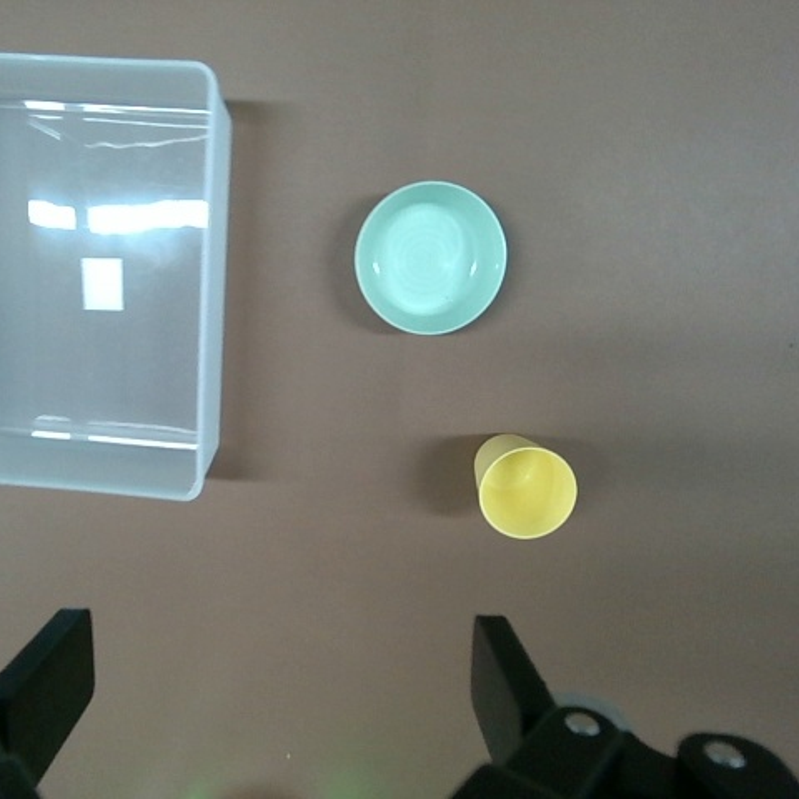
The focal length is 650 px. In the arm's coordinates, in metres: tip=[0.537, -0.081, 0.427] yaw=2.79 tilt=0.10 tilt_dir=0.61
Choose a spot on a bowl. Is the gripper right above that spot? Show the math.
Bowl: at (431, 257)
Spot straight below the gripper: (340, 394)
Offset right in the image ≈ 0.081 m
Offset up in the image ≈ 0.120 m
Image right, in the arm's axes = (cos(yaw), sin(yaw)) = (cos(2.79), sin(2.79)) = (-0.939, 0.344)
Image up, in the arm's axes = (-sin(yaw), cos(yaw)) = (-0.344, -0.939)
Move = offset right · image right + offset up · image up = 0.081 · (-0.939, 0.344) + 0.120 · (-0.344, -0.939) = (-0.117, -0.085) m
Goal = tip + move = (0.537, -0.081) + (-0.117, -0.085) = (0.420, -0.166) m
Distance to move = √((-0.117)² + (-0.085)²) = 0.145 m
Lined up (within 0.02 m)? 0.145 ≥ 0.02, so no
